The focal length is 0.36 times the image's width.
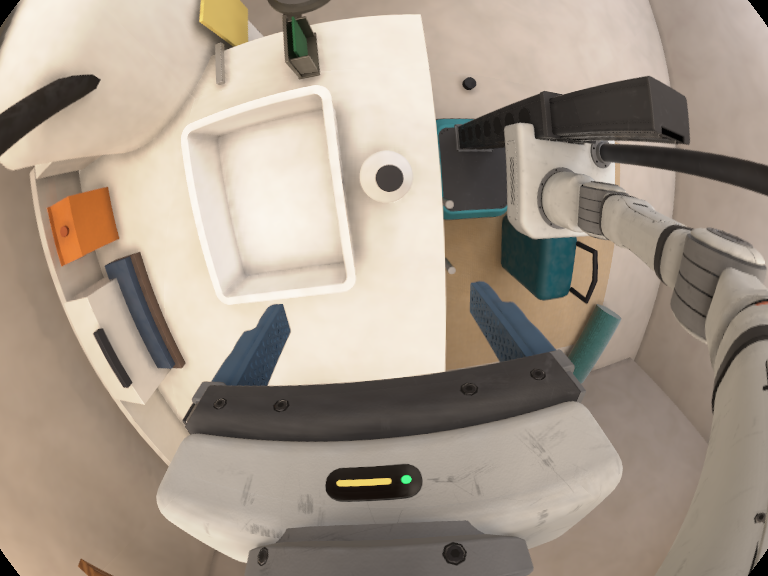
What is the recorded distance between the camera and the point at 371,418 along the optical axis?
0.205 ft

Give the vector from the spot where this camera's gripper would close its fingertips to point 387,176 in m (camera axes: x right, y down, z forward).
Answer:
(0.009, -0.162, 0.192)

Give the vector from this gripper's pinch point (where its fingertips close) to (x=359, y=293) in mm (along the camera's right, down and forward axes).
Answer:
(-59, 2, 548)

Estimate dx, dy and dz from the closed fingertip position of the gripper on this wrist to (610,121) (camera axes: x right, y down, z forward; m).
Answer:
(0.393, -0.298, 0.143)

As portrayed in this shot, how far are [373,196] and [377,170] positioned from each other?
0.182 feet

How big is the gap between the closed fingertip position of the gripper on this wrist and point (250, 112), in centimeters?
49.0

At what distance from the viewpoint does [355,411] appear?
0.07 meters

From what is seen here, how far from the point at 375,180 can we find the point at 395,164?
40 mm

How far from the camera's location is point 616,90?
0.26 meters

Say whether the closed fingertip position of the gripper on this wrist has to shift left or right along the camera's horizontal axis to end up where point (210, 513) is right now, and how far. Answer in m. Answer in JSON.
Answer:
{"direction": "left", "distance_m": 0.032}

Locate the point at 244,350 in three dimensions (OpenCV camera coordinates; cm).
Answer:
(-6.4, 2.9, 11.5)

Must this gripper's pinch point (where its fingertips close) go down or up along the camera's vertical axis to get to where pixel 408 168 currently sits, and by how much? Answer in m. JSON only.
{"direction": "up", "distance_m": 0.203}

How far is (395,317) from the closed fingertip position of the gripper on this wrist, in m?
0.59

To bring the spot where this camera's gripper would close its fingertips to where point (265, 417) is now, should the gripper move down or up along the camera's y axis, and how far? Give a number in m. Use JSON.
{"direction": "down", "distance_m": 0.022}

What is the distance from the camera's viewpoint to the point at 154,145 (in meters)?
0.51

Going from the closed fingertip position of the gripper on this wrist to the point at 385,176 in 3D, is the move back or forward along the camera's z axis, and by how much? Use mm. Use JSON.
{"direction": "forward", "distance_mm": 192}

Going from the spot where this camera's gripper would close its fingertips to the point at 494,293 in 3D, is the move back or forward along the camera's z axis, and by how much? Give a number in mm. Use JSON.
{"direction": "back", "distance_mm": 22}

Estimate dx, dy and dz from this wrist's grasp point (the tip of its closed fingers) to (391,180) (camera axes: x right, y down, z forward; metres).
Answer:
(0.014, -0.157, 0.195)

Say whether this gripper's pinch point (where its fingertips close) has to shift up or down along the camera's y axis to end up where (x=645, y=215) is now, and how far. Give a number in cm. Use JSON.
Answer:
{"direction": "up", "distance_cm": 11.0}

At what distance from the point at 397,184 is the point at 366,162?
9.7cm
